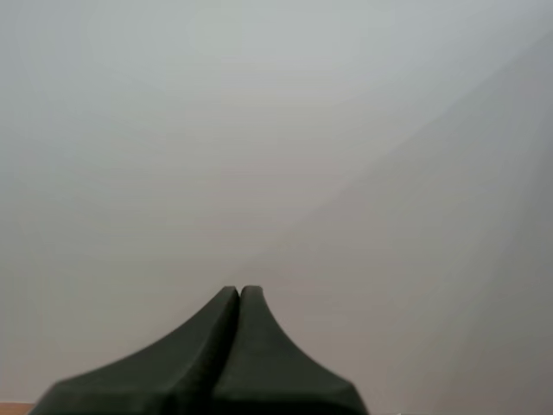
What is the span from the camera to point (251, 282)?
0.52m

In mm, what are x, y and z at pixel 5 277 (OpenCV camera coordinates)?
(-451, 109, 547)

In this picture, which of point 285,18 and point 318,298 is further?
point 318,298

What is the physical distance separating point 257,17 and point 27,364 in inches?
26.48

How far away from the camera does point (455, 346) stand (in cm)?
52.0

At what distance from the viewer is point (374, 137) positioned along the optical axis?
480mm

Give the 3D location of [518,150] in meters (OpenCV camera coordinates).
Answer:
(0.345, -0.086, 0.476)

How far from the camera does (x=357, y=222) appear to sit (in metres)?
0.50

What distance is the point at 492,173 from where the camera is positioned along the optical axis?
48.2cm

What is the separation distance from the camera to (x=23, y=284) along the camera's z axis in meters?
0.55

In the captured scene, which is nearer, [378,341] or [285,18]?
[285,18]

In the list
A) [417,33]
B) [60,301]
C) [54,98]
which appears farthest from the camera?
[60,301]

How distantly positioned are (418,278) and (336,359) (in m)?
0.18

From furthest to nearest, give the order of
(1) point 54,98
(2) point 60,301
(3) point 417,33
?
1. (2) point 60,301
2. (1) point 54,98
3. (3) point 417,33

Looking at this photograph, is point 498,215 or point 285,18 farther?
point 498,215

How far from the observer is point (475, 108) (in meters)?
0.47

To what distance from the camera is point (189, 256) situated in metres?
0.52

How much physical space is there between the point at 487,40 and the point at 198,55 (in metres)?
0.40

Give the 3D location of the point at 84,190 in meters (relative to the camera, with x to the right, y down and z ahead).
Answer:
(-0.301, -0.031, 0.514)

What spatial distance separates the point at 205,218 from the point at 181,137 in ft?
0.41

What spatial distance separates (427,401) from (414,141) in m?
0.41

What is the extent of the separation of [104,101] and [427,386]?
664mm

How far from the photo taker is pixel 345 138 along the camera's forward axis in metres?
0.48
